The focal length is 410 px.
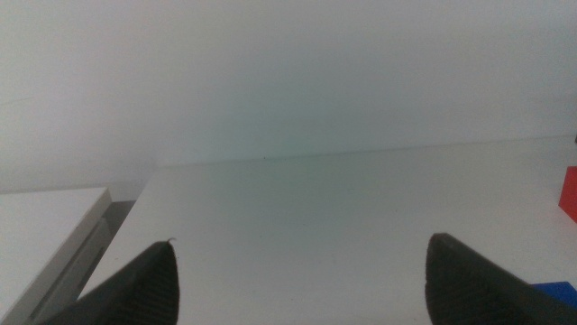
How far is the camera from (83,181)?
0.661 m

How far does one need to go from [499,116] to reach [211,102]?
0.436m

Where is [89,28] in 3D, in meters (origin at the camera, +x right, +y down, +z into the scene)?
(-0.269, -0.182, 0.557)

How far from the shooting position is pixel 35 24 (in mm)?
553

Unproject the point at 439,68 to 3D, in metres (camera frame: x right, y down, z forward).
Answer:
(0.218, -0.136, 0.589)

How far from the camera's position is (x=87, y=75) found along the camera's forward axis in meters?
0.585

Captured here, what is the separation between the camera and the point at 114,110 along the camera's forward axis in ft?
1.997

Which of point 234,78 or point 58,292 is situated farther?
point 234,78

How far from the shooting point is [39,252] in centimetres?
46.5

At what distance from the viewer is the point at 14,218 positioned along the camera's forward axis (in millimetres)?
537

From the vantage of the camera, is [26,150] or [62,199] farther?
[26,150]

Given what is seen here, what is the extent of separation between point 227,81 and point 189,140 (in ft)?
0.368

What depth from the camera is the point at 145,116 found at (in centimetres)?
61.3

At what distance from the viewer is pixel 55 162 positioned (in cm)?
64.5

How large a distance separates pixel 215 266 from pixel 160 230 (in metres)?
0.107

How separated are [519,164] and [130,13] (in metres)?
0.570

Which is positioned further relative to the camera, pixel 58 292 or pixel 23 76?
pixel 23 76

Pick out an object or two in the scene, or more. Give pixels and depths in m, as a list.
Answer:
- pale ledge (45, 236): 0.494 m
